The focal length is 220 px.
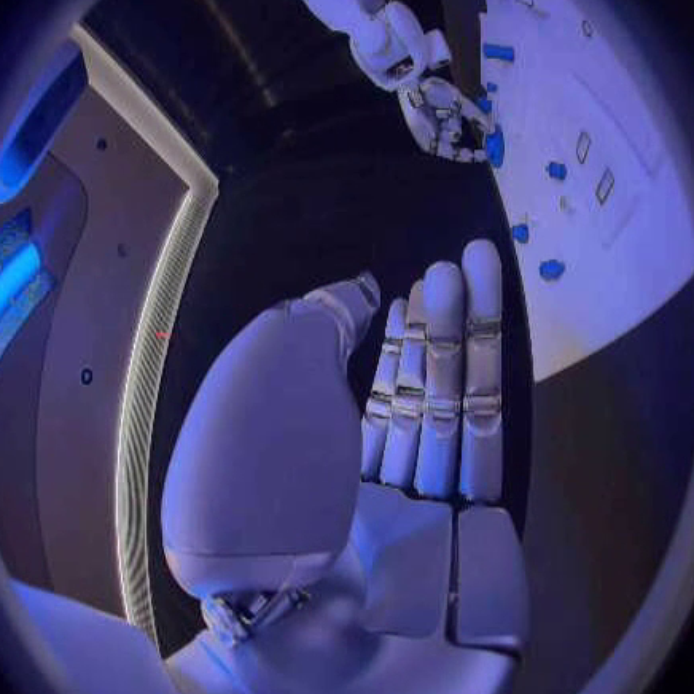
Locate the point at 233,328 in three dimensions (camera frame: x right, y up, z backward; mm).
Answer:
(-513, 70, -888)

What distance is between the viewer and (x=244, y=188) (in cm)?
121.7

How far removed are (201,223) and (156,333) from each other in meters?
0.762

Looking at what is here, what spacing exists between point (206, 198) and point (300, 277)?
1.325 m

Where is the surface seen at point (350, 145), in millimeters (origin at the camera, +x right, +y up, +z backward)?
(28, 837, -937)

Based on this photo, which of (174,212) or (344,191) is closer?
(344,191)

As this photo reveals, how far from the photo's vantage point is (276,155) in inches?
46.82

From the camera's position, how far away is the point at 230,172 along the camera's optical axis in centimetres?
142.5

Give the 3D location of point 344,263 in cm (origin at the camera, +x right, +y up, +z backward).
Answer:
(-0.8, 24.7, -77.1)

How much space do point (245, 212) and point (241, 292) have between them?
1.606ft

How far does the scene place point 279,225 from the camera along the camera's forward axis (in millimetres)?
958

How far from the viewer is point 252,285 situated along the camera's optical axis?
3.014 ft

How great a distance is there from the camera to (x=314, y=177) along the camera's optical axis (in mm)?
966

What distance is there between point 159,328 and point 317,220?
3.605 feet

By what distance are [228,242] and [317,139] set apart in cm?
72.9

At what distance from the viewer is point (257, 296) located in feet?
2.914

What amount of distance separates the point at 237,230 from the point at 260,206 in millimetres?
174

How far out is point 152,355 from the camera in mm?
967

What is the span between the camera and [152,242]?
1.043 m

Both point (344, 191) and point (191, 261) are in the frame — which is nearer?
point (344, 191)
